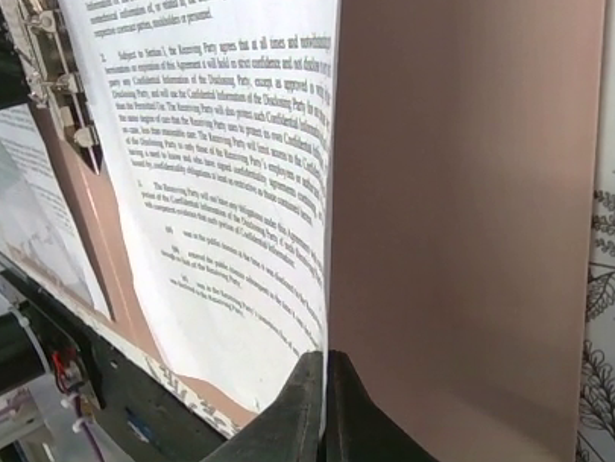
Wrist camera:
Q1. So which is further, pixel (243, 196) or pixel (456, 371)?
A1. Pixel (243, 196).

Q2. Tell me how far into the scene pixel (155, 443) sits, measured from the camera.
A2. Estimated at 40.1 centimetres.

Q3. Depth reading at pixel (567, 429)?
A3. About 12.6 centimetres from the camera.

